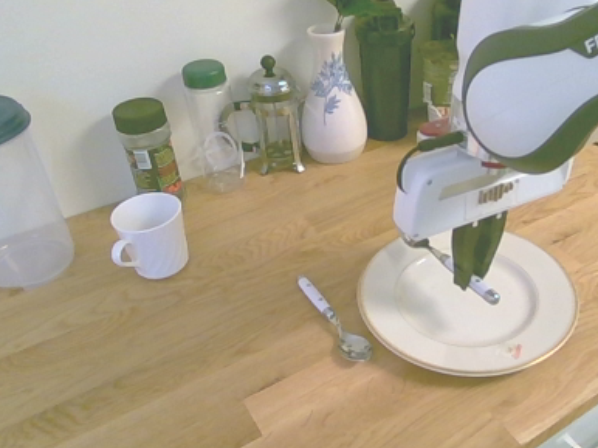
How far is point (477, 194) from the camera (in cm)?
58.1
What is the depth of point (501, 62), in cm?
38.8
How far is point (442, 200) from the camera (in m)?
0.561
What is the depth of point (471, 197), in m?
0.579
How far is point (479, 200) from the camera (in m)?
0.587
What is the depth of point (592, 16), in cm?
34.6
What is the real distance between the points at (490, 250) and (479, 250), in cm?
1.6
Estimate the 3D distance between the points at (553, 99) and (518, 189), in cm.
24.1
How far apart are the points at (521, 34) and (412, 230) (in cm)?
22.6
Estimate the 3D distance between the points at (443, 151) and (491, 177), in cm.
6.3
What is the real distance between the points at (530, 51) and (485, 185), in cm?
21.8
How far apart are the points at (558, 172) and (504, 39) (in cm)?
26.3
